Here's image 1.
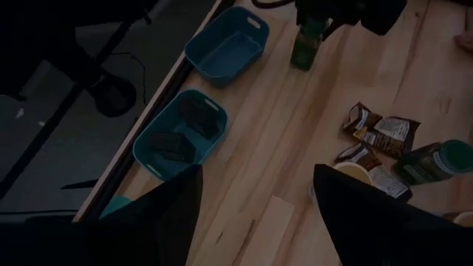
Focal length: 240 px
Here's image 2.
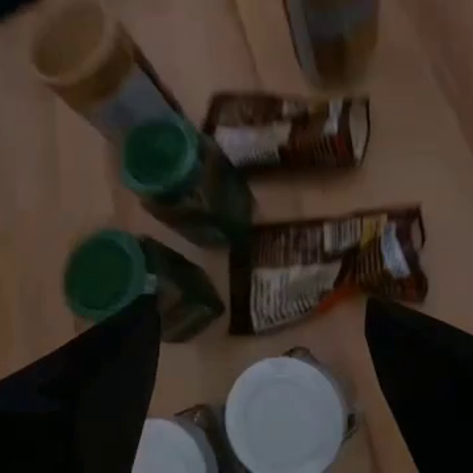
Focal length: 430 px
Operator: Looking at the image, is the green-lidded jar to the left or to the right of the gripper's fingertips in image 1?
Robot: Right.
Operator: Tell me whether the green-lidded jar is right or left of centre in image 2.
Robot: Left.
